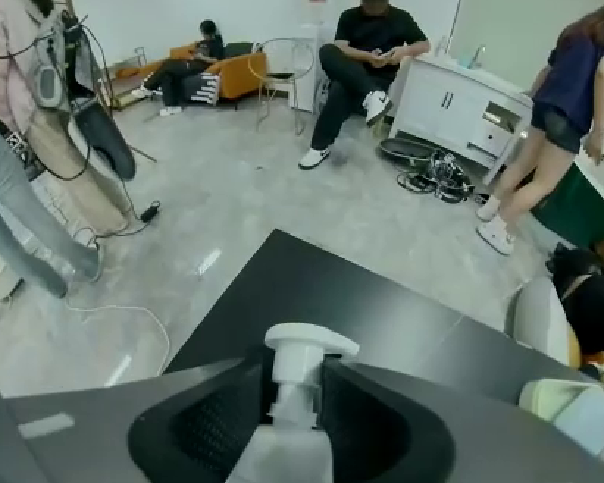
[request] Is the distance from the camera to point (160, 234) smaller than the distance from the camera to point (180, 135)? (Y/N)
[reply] Y
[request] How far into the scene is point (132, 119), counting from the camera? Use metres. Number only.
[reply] 2.19
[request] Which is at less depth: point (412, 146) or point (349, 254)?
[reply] point (349, 254)
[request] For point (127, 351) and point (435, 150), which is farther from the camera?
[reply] point (435, 150)
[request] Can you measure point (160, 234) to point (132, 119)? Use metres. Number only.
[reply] 2.23
